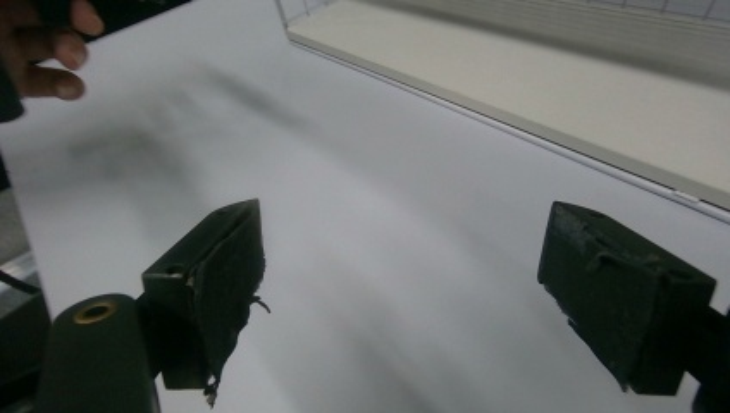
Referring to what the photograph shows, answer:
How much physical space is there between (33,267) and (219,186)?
0.667 feet

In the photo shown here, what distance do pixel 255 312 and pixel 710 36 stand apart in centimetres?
32.6

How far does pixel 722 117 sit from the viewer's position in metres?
0.195

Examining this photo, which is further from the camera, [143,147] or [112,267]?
[143,147]

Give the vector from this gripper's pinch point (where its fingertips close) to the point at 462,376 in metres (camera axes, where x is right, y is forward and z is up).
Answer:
(0.030, 0.036, -0.061)

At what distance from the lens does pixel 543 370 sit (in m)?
0.145

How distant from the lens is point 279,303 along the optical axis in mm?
182

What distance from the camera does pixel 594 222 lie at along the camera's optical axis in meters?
0.081

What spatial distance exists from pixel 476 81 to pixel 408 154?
0.071 metres

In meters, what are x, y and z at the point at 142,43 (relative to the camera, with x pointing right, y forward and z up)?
(-0.256, 0.428, 0.187)

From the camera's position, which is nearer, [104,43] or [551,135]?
[551,135]

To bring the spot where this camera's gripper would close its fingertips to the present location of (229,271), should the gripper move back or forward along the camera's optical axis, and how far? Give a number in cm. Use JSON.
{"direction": "back", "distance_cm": 3.6}

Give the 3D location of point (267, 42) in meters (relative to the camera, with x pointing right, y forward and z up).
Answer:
(-0.098, 0.379, 0.167)

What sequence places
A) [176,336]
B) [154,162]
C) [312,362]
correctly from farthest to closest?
[154,162], [312,362], [176,336]

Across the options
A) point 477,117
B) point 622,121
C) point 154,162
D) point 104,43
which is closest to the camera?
point 622,121

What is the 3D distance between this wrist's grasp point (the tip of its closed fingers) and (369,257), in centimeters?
8.2

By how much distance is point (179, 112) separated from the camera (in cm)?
31.5

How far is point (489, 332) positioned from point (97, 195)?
26.8 cm

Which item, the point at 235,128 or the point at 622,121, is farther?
the point at 235,128

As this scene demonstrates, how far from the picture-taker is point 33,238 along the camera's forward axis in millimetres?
241

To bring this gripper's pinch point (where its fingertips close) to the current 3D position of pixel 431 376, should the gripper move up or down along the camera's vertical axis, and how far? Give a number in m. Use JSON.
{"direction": "down", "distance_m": 0.062}

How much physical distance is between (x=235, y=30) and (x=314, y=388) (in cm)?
39.5

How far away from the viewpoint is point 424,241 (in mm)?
192

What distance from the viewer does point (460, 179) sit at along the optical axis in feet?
0.709

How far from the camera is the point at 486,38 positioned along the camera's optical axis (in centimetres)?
28.6

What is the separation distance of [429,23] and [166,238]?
0.265m

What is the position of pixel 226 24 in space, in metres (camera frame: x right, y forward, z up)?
(-0.158, 0.427, 0.208)
